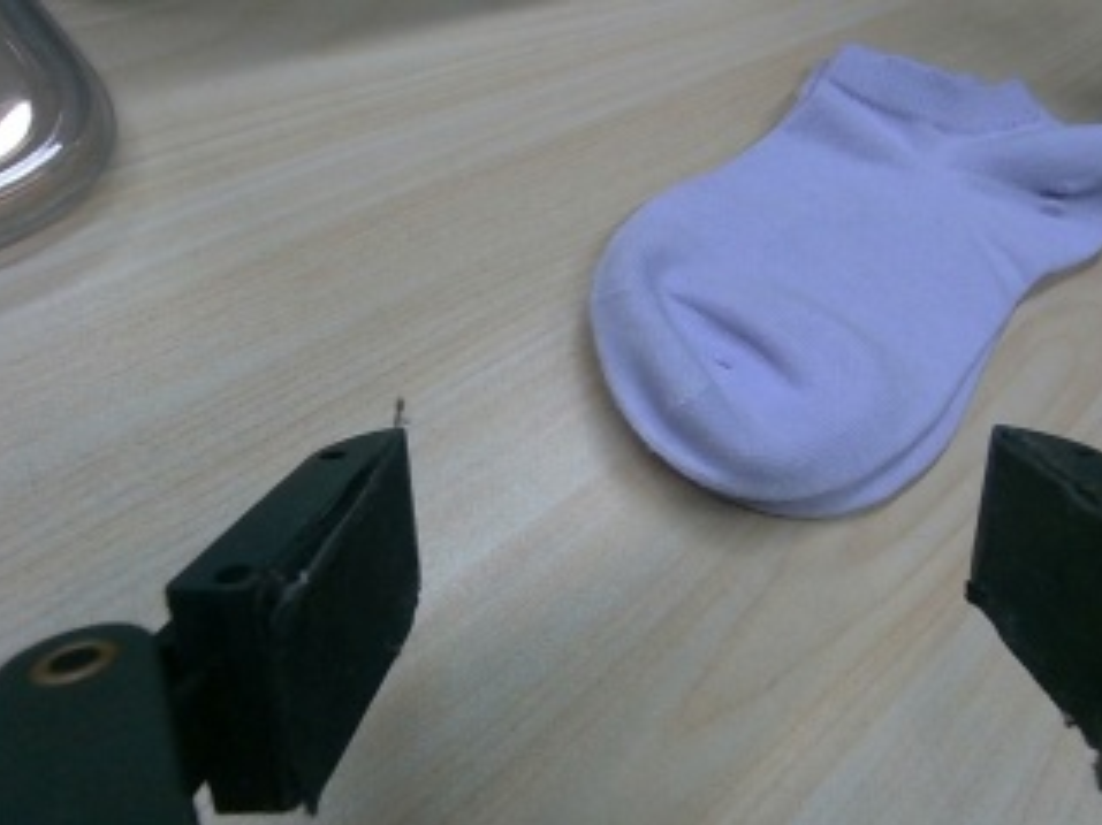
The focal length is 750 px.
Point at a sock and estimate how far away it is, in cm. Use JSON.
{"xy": [813, 281], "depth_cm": 18.9}
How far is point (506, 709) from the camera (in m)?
0.118
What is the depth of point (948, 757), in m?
0.133
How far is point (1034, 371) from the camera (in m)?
0.195
